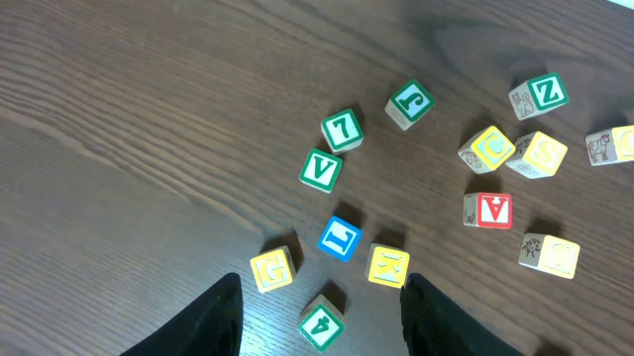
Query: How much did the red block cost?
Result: I can't tell the red block's price from the photo.
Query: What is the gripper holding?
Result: The gripper isn't holding anything; its black fingers are open.
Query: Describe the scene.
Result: Small lettered cubes are scattered over a dark wood-grain surface. Their visible coloured faces are green, yellow, blue and red. Two black gripper fingers reach in from the bottom edge.
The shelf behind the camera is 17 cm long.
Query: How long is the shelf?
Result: The shelf is 17 cm long.
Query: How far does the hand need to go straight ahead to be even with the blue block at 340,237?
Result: 0.152 m
